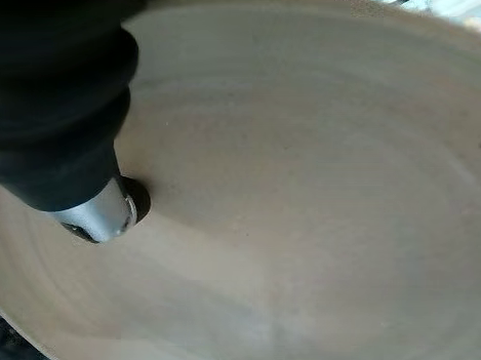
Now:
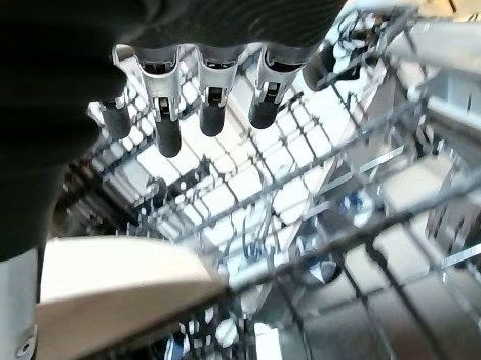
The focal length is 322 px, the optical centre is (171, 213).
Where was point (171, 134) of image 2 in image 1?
moved
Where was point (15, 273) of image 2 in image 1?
moved
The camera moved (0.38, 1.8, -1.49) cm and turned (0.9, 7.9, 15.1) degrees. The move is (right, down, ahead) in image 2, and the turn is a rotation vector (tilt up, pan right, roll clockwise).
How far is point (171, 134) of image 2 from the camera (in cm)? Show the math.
In image 1: it moved, so can't triangulate
Depth ≈ 16.3 cm
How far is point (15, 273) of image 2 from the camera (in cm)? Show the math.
In image 1: it moved, so can't triangulate
Depth ≈ 8.6 cm
